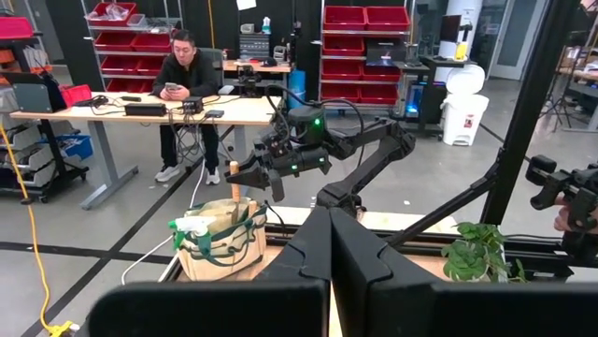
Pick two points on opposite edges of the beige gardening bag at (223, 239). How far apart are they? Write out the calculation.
True span: about 18.5 cm
Edges: (182, 239), (264, 239)
Span in pixels = 264 - 182 = 82 px
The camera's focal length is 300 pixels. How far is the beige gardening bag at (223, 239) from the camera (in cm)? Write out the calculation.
Depth = focal length * true span / span in pixels = 300 * 18.5 / 82 = 67.7 cm
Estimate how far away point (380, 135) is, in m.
0.753
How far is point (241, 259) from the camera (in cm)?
67.8
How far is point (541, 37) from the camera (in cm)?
54.6
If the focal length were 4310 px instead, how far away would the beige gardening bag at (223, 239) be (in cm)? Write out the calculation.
Depth = focal length * true span / span in pixels = 4310 * 18.5 / 82 = 972.4 cm
